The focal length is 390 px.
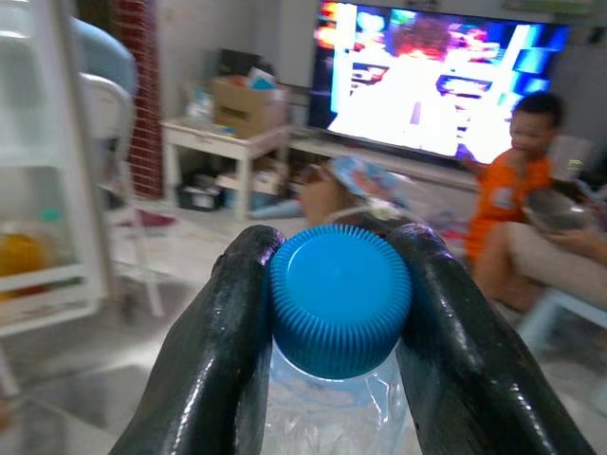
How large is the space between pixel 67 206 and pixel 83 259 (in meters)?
0.117

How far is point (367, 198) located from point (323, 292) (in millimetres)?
1402

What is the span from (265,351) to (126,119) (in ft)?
3.353

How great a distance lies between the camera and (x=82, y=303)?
826mm

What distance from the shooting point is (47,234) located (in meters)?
0.788

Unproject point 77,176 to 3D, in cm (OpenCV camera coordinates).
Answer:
(-43.9, -9.2, 74.5)

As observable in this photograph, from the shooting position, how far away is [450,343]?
61mm

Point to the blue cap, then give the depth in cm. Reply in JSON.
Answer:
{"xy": [340, 299], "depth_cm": 7.2}

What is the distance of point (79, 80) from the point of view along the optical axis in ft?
2.257

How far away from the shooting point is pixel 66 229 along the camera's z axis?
0.778m

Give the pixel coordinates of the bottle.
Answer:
(333, 397)

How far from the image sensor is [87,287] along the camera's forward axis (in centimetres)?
82.0

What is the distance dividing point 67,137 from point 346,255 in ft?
2.532

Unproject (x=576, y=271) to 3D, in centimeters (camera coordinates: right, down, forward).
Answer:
(71.3, 12.4, 98.9)

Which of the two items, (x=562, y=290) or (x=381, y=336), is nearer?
(x=381, y=336)

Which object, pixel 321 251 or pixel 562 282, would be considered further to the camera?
pixel 562 282

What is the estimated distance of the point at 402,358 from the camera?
0.082 m

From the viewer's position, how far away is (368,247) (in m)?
0.080

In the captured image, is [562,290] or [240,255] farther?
[562,290]
